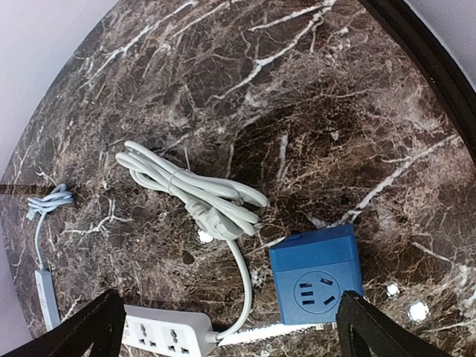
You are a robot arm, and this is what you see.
- which direction does the dark blue socket cube at pixel (314, 264) need to be dragged to reach the white power strip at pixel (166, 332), right or left?
- Left
- The white power strip is fixed in place. Closer to the camera or farther from it: which way does the dark blue socket cube at pixel (314, 264) have to go to reach it?
- Farther
- For moving the white power strip to the dark blue socket cube at pixel (314, 264), state the direction in the image: up or down.
- Up
